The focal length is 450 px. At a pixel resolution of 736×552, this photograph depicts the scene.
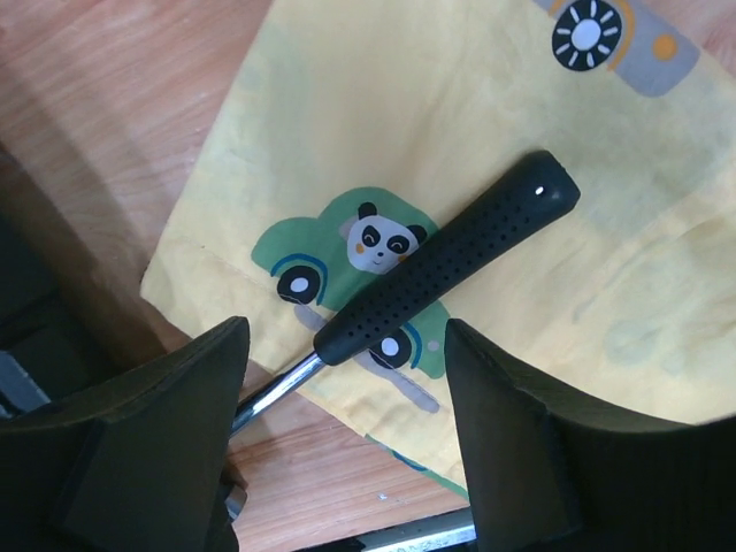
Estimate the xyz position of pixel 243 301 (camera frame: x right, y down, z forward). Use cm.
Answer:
(-4.8, 1.1, 17.5)

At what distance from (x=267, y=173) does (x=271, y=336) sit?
0.212ft

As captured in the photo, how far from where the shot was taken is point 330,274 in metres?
0.17

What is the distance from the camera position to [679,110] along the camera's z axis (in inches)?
5.24

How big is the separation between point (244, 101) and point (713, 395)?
0.654 ft

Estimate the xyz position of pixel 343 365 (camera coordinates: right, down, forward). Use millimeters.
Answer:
(-9, 37, 180)

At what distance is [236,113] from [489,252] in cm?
9.8

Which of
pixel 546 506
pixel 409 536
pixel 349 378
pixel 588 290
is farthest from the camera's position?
pixel 409 536

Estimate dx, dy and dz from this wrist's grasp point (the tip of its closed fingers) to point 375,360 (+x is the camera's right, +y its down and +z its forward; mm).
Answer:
(11, 15, 30)

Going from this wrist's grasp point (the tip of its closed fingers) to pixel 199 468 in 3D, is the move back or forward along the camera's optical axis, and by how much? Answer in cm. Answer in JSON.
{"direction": "back", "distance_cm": 4.5}

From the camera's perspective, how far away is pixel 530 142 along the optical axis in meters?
0.14

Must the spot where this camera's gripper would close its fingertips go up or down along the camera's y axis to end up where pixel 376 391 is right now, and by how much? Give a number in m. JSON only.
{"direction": "down", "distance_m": 0.029}

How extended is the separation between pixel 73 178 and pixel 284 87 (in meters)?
0.10

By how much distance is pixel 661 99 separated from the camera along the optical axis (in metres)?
0.13

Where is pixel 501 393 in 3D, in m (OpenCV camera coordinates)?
(0.027, 0.024, 0.088)

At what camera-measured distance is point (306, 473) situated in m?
0.21

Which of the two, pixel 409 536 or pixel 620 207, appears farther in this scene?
pixel 409 536

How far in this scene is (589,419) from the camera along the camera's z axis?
0.07m

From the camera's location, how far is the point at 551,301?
163mm

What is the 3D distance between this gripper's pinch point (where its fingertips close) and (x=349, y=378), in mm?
41

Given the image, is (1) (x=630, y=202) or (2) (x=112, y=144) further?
(2) (x=112, y=144)

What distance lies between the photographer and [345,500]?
216mm

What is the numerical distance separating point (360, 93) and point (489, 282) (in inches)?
3.12

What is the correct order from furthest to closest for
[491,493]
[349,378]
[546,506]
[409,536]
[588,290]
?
1. [409,536]
2. [349,378]
3. [588,290]
4. [491,493]
5. [546,506]

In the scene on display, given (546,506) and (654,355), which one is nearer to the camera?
(546,506)

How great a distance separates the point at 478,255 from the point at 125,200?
137 millimetres

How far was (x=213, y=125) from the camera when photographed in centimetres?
15.7
